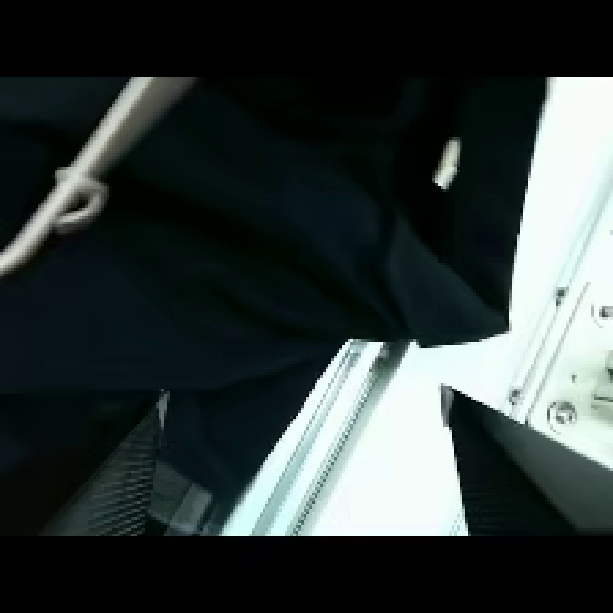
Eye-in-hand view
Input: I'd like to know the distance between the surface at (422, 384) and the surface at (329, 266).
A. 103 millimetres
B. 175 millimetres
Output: A.
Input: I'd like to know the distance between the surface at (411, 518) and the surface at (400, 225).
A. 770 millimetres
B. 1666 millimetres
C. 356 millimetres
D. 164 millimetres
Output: D.
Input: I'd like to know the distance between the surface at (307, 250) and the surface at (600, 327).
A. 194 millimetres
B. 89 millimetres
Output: A.
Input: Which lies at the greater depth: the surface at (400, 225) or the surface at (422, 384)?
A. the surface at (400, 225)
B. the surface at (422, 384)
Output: B.
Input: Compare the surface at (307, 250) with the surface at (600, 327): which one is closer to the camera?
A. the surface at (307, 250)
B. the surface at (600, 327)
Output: A.
